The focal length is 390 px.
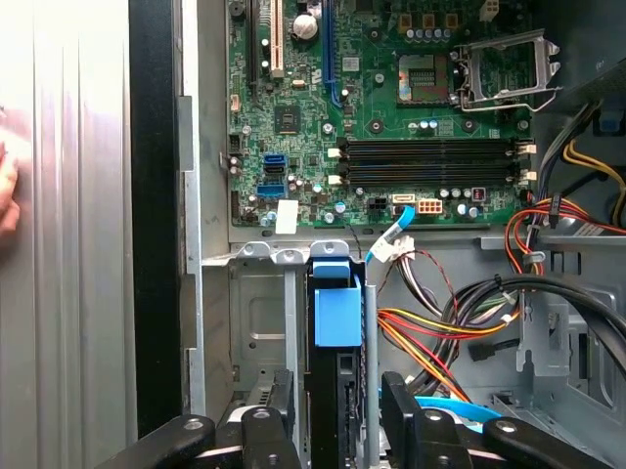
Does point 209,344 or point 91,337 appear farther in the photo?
point 91,337

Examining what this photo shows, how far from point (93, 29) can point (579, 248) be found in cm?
42.0

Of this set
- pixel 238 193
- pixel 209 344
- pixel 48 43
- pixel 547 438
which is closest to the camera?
pixel 547 438

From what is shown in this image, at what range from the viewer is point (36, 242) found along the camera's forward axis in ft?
1.10

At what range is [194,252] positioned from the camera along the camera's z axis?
16.4 cm

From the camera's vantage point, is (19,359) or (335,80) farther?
(19,359)

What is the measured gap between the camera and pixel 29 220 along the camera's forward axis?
33.6 centimetres

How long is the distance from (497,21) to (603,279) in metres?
0.21

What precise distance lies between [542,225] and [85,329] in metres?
0.39

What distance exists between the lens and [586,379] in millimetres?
315

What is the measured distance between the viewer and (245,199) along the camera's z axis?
31.2 centimetres

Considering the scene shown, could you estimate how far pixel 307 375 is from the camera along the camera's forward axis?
0.581ft

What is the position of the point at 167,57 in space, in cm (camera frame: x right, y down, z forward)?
(-5.9, -7.5, 15.7)

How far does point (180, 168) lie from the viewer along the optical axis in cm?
16.2

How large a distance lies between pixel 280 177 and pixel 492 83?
18.4 cm

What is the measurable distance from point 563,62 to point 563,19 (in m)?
0.03

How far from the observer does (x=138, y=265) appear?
0.16m

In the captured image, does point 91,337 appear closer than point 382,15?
No

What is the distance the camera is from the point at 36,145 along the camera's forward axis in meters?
0.34

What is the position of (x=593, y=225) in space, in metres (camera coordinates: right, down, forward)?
(0.199, -0.010, 0.272)

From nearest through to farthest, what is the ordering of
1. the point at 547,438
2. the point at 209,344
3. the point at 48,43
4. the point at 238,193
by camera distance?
1. the point at 547,438
2. the point at 209,344
3. the point at 238,193
4. the point at 48,43

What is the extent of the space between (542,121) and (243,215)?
259 mm

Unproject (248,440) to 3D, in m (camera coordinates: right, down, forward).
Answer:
(-0.016, 0.050, 0.096)
